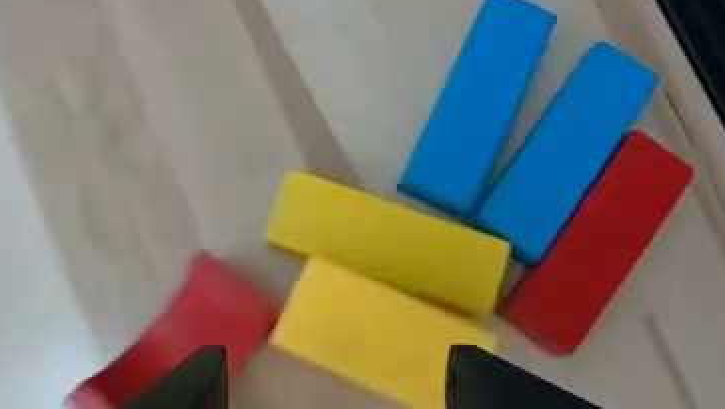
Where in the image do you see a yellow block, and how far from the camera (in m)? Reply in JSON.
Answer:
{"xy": [373, 331], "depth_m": 0.186}

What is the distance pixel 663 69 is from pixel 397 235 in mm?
119

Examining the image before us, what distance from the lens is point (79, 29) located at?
0.224 metres

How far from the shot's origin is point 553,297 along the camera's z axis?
21.2cm

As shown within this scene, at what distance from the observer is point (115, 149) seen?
217 mm

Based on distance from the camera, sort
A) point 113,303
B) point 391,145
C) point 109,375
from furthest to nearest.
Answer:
point 391,145 → point 113,303 → point 109,375

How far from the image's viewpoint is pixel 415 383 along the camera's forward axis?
18.4 centimetres

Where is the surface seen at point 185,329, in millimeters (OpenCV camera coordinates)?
(-55, 39, 195)

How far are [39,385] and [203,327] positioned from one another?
60mm

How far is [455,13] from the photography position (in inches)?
9.65

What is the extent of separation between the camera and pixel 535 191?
0.218 m

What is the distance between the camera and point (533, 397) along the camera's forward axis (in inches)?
3.33

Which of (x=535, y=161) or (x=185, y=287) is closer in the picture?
(x=185, y=287)

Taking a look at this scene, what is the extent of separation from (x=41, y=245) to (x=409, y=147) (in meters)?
0.130

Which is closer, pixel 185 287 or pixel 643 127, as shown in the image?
pixel 185 287

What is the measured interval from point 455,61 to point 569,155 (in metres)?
0.048

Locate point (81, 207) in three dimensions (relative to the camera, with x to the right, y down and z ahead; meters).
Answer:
(-0.096, 0.001, 0.211)

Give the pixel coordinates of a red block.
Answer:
[179, 341]

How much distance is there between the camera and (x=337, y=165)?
227 mm
